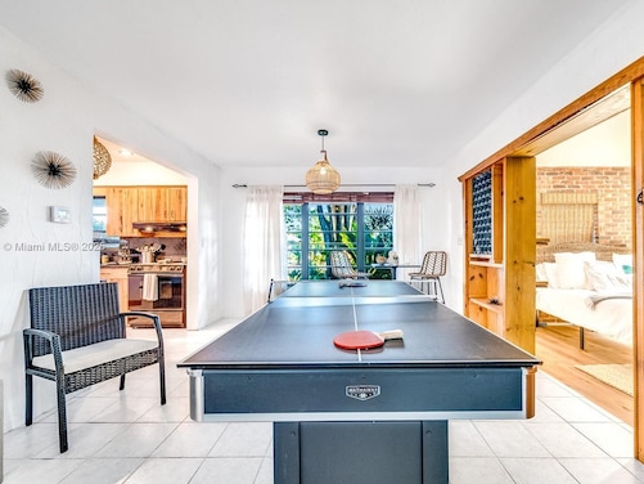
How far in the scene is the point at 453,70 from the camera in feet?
8.44

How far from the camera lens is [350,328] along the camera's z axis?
1614 millimetres

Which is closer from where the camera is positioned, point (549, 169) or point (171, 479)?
point (171, 479)

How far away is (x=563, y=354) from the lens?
11.5ft

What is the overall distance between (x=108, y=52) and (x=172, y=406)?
2.54m

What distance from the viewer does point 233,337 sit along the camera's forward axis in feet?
4.93

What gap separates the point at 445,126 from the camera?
3828 millimetres

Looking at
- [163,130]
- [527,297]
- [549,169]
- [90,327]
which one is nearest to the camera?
[90,327]

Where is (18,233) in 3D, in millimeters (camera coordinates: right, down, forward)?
(-1959, -51, 2464)

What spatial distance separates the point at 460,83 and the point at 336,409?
2.72m

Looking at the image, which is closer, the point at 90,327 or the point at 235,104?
the point at 90,327

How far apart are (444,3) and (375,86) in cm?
103

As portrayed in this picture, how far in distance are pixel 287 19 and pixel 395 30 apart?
650mm

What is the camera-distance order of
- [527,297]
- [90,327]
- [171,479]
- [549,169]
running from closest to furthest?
[171,479]
[90,327]
[527,297]
[549,169]

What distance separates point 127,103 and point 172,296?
286 centimetres

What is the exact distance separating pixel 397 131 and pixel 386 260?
2.37 metres

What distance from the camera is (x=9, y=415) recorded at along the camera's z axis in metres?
2.38

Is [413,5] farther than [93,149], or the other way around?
[93,149]

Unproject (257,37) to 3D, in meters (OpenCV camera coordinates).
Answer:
(-0.39, -1.28, 2.27)

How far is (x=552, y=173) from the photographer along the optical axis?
16.7ft

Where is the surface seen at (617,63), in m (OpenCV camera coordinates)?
(1.71, -1.03, 1.88)

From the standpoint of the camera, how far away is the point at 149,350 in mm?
2632

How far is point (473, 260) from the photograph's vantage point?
431 cm
